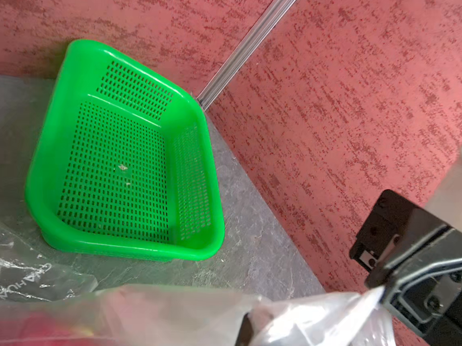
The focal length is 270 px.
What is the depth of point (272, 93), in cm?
79.3
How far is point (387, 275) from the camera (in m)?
0.133
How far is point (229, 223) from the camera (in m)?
0.619
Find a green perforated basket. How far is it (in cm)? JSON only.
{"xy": [123, 182], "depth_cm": 47.4}
